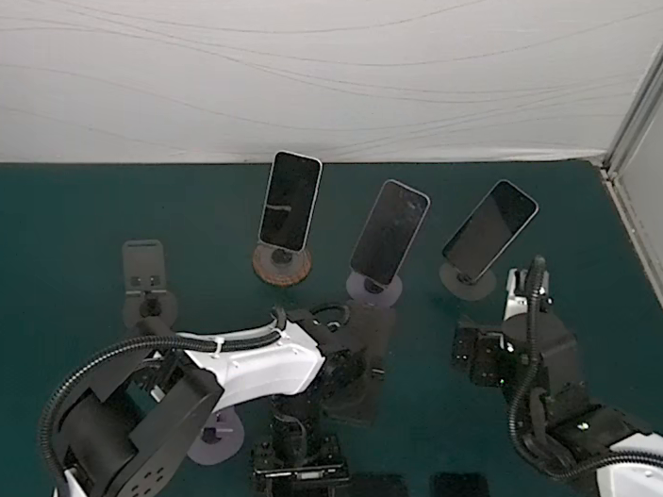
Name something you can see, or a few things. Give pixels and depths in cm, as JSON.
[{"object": "phone on wooden stand", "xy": [297, 177], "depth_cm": 102.1}, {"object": "wooden round stand", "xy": [279, 269], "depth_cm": 110.1}, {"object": "grey round stand", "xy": [149, 309], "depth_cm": 105.8}]
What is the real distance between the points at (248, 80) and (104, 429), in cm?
74.2
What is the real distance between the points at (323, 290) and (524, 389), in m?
0.454
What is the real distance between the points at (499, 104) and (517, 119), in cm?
4.5
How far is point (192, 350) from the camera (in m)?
0.567
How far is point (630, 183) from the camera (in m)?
1.285
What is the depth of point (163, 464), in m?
0.517
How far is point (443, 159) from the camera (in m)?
1.271
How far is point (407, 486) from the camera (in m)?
0.861
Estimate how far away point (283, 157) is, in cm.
100.9
